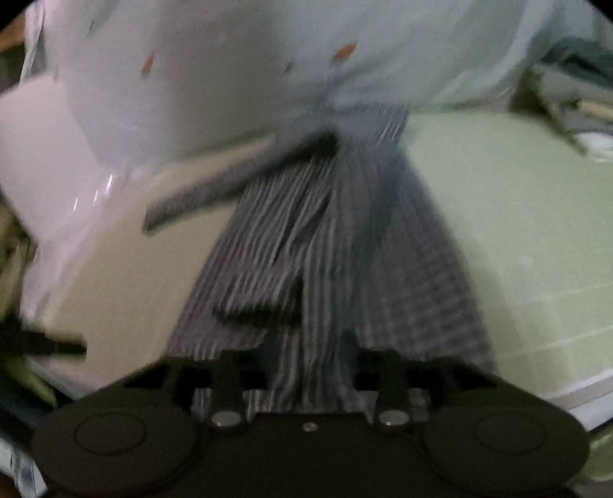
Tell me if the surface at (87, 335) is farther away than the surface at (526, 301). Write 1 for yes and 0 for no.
1
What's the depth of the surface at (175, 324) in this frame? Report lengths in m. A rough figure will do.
0.29 m
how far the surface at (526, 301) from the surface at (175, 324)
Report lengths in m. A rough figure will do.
0.36 m
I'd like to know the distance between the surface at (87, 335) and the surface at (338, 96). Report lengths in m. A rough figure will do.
0.67 m
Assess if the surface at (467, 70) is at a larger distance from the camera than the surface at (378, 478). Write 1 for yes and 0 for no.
1
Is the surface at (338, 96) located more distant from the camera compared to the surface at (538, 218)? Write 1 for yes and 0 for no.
1
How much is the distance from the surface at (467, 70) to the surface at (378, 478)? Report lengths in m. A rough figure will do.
0.74 m
